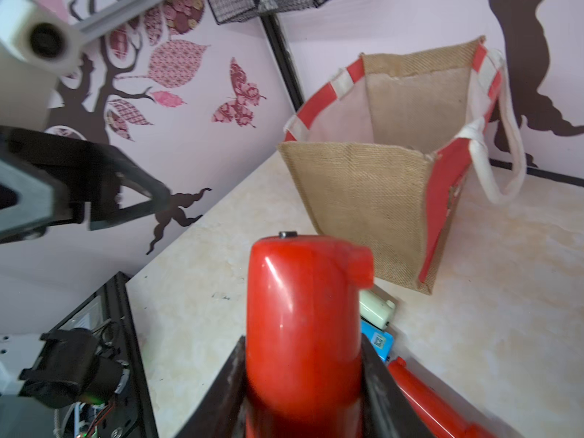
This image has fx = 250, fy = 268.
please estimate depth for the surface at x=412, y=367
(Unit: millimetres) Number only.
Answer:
320
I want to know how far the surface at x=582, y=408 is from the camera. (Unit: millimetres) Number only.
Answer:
243
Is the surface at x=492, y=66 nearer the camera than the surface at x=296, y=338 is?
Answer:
no
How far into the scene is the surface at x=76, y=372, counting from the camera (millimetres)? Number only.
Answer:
390
